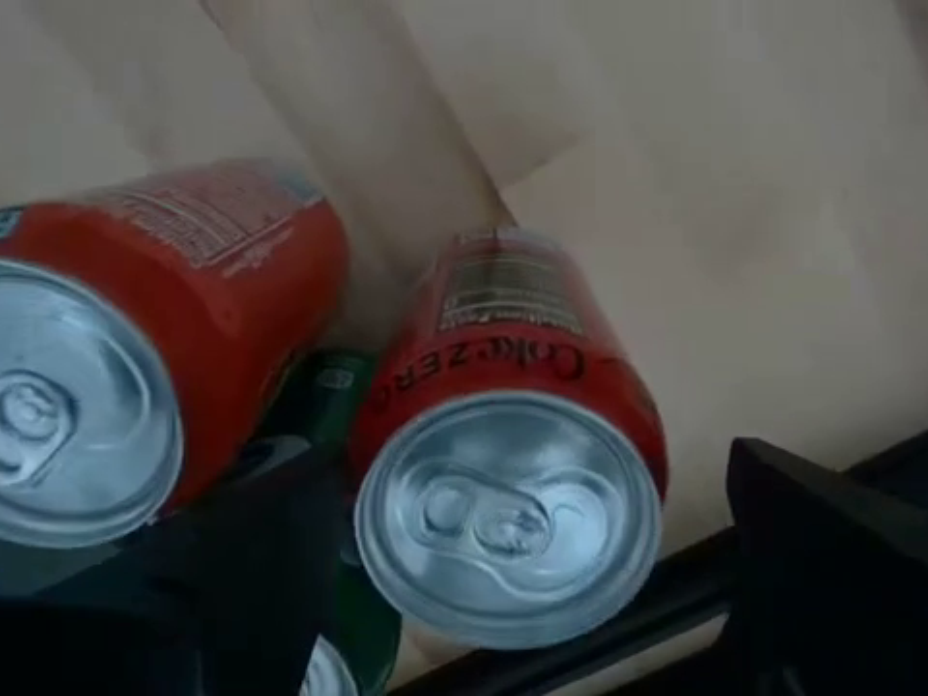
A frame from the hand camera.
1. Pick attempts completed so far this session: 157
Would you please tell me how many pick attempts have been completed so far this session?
So far, 157 pick attempts have been completed this session.
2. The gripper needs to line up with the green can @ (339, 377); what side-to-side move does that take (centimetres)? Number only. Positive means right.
-5.3
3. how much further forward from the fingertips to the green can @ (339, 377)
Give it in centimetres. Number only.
9.0
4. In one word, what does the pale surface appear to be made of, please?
Wood
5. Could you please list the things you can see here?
two red cans, a green can, black gripper fingers
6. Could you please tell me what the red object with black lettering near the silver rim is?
It is a can of Coke Zero.
